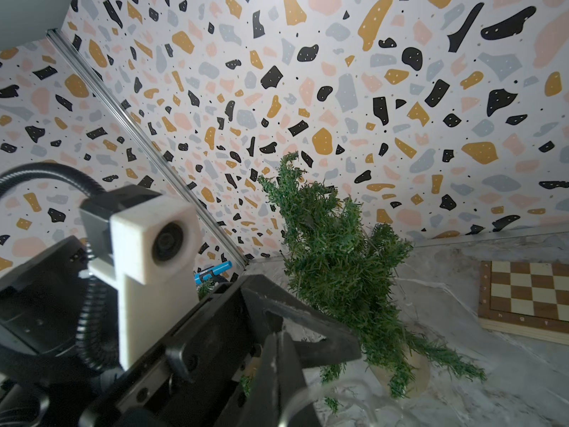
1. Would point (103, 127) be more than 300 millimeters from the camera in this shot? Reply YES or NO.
YES
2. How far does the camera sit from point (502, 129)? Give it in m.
Close to 0.452 meters.
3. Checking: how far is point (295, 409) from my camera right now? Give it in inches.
Estimated at 2.4 inches.
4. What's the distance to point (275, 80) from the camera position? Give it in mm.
Somewhere near 559 millimeters.
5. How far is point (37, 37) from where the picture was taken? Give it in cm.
Estimated at 65.7 centimeters.
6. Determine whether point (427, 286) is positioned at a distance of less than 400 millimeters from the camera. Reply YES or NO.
NO
